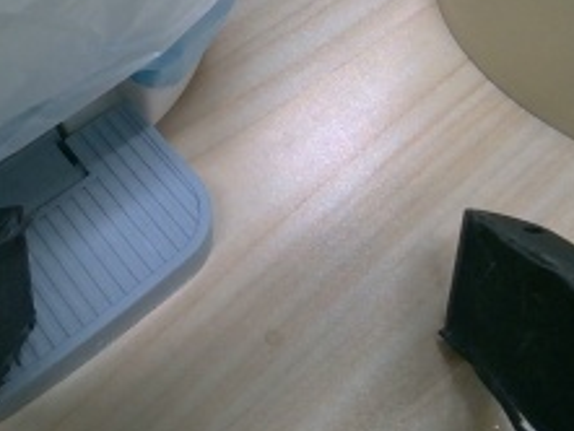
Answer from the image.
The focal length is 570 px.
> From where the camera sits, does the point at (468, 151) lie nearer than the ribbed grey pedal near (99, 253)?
no
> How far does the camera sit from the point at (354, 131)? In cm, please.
14.6 centimeters
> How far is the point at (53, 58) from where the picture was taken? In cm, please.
8.1 centimeters
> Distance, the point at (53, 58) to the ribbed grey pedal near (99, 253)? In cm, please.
5.0 centimeters
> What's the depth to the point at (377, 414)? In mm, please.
116 millimeters
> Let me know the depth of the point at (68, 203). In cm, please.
12.4 centimeters
